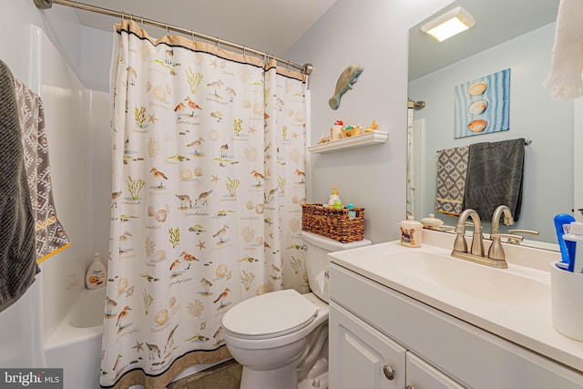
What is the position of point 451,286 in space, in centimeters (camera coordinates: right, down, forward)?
(60, 34, 87)

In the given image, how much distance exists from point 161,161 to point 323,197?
109 cm

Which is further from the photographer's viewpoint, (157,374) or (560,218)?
(157,374)

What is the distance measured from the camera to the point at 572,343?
42cm

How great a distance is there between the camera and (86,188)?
1.74 meters

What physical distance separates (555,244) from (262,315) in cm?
117

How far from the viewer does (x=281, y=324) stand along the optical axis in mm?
1092

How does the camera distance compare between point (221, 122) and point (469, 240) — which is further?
point (221, 122)

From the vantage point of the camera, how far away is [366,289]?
0.78 m

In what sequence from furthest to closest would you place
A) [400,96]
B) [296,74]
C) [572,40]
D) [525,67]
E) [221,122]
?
[296,74], [221,122], [400,96], [525,67], [572,40]

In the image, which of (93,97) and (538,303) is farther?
(93,97)

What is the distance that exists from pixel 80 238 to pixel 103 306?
509mm

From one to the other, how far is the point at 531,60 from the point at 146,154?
1698mm

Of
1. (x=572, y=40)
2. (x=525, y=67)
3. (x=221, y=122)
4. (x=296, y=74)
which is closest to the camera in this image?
(x=572, y=40)

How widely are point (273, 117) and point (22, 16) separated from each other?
1218mm

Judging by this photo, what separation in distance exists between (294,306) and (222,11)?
6.59ft

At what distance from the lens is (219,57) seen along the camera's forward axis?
1457 mm

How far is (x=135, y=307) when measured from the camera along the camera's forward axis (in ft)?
4.13

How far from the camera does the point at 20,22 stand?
3.21 feet

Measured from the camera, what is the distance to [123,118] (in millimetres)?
1202

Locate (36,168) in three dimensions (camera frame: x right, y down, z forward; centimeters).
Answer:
(-91, -9, 83)

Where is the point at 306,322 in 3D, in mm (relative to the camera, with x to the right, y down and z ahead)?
(73, 620, 1125)

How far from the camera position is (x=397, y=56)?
1223 mm
